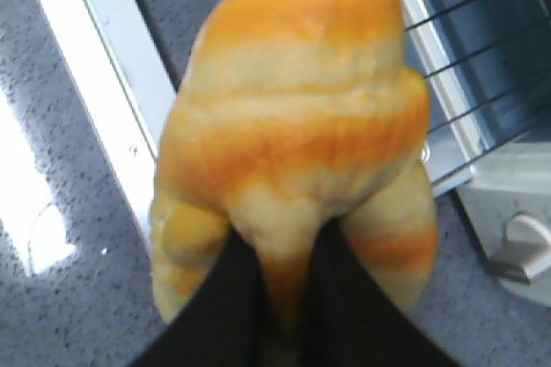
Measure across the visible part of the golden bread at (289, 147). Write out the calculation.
True span ≈ 5.7 cm
Edge pixels: (160, 147), (424, 147)
Apparent span = 424 − 160 = 264 px
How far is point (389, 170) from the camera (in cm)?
11.6
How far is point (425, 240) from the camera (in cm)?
12.4
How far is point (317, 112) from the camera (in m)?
0.107
